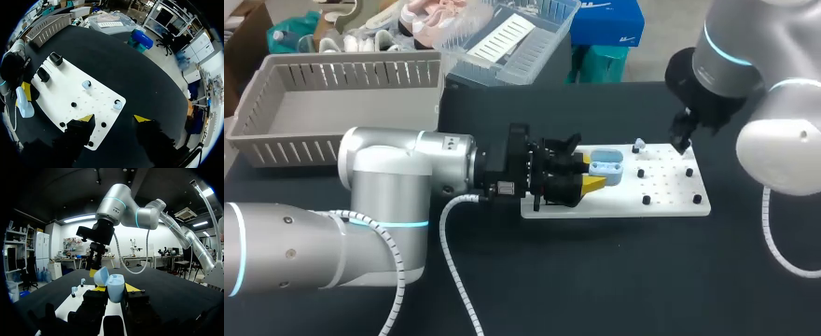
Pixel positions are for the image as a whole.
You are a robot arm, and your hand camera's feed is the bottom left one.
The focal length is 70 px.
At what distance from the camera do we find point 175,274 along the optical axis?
224.4 centimetres

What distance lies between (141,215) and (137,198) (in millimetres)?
3178

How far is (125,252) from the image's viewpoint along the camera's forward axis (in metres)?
3.081

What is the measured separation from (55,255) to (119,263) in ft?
10.060

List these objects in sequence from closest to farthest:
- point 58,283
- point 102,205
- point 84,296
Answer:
point 84,296 → point 102,205 → point 58,283

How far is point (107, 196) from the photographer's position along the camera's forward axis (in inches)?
7.95

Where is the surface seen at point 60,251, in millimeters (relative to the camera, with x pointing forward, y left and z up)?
(2766, 2667, 239)

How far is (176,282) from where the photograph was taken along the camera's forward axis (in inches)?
9.77

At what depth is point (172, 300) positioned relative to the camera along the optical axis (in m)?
0.137

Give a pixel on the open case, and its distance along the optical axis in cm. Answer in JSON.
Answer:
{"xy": [115, 285], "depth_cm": 8.9}

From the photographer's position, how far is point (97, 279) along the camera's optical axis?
0.097m

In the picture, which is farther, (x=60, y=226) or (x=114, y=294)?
(x=60, y=226)

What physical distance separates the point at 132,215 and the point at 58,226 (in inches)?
165.36

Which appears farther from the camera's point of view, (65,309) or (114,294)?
(65,309)

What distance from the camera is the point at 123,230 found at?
10.237 feet

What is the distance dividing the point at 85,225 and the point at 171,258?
4350 mm

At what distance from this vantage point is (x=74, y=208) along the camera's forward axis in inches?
97.21

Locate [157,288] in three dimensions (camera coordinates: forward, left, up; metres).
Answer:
(0.237, -0.157, -0.125)
